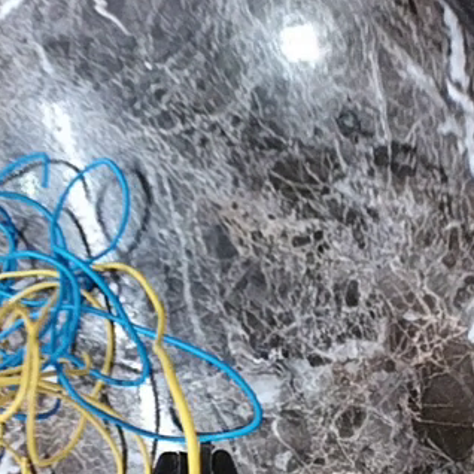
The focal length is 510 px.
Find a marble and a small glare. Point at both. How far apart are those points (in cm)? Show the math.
Marble: pixel (365, 230), depth ≈ 14.8 cm
Small glare: pixel (300, 46), depth ≈ 16.2 cm
Gap across the image ≈ 6.3 cm
Depth gap = 16.2 - 14.8 = 1.4 cm
Total distance = sqrt(gap across the image^2 + depth gap^2) = sqrt(6.3^2 + 1.4^2) = 6.5 cm
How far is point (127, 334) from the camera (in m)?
0.170
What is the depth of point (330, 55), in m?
0.158
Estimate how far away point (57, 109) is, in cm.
19.3
